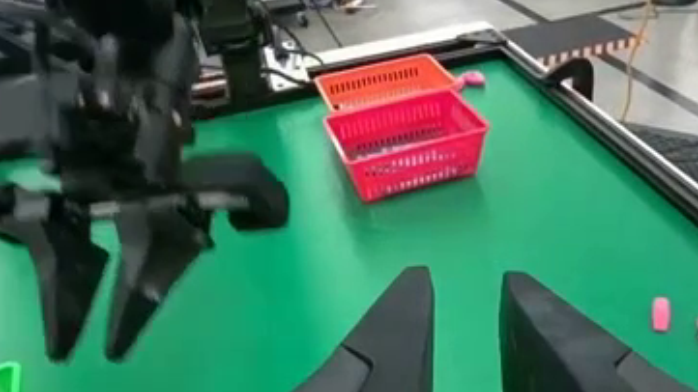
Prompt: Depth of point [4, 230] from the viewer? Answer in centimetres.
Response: Looks like 36.3cm.

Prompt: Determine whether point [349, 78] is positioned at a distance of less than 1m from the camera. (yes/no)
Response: Yes.

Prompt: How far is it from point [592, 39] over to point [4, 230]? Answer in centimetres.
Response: Estimated: 293.0cm.

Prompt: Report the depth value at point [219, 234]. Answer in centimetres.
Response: It's roughly 62.4cm from the lens.

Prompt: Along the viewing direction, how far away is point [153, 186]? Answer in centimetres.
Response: Looks like 34.6cm.

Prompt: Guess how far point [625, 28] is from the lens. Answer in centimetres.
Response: I'd say 293.9cm.

